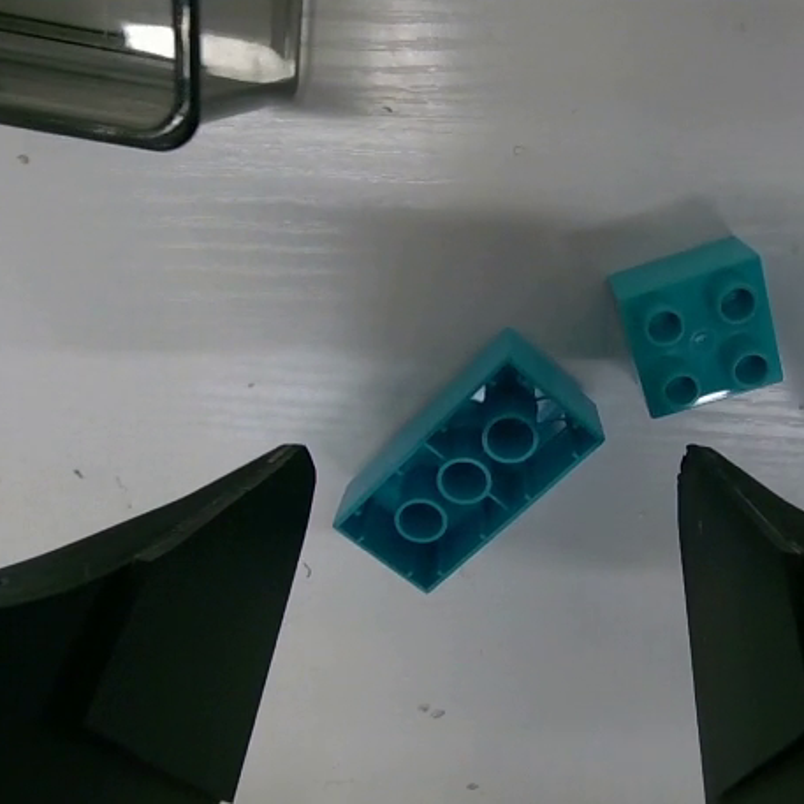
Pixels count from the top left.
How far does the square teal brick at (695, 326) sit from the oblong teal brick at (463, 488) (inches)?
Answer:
It comes to 2.6 inches.
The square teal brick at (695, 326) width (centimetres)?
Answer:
It measures about 3.2 centimetres.
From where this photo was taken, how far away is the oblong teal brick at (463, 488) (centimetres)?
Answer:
Roughly 16.6 centimetres.
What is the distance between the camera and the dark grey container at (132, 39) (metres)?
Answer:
0.144 metres from the camera.
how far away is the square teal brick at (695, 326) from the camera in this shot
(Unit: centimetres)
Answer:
15.4 centimetres, roughly.
